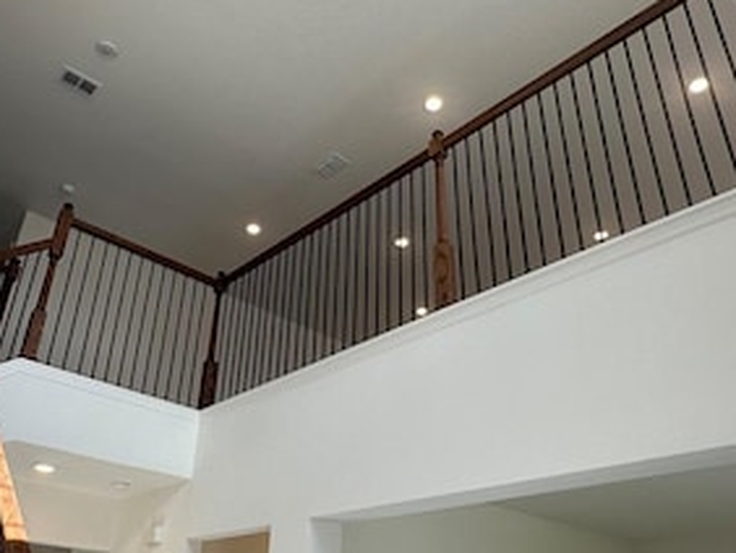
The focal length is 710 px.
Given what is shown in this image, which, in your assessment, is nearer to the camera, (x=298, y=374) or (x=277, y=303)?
(x=298, y=374)

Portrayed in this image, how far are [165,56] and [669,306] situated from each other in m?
3.33

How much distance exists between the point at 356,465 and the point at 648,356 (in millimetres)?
1432

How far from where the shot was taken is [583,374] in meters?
2.52

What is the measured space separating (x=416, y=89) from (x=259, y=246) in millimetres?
2533

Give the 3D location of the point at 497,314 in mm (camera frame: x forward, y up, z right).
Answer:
(2902, -161, 517)

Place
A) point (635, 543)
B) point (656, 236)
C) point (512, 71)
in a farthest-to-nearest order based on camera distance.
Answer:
point (635, 543)
point (512, 71)
point (656, 236)

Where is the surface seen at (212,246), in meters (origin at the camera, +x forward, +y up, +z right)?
(6.58, 0.27, -1.47)

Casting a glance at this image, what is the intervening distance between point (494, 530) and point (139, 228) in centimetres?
392

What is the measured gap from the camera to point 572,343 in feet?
8.52

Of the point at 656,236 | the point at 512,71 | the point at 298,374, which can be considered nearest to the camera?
the point at 656,236

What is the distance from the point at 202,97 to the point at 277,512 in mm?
2739

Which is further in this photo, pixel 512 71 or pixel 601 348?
pixel 512 71

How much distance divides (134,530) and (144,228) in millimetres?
2766

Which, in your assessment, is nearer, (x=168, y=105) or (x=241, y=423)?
(x=241, y=423)

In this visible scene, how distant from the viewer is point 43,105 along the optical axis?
4.81 meters

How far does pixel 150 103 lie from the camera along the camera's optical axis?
4.76 metres

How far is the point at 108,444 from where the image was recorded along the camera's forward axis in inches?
155

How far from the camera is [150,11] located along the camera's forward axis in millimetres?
4074

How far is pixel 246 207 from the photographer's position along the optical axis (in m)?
5.93

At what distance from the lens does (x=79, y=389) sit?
3.93 meters

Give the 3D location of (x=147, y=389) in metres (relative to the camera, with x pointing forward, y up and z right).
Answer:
(6.11, -1.01, -1.95)

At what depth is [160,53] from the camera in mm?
4352
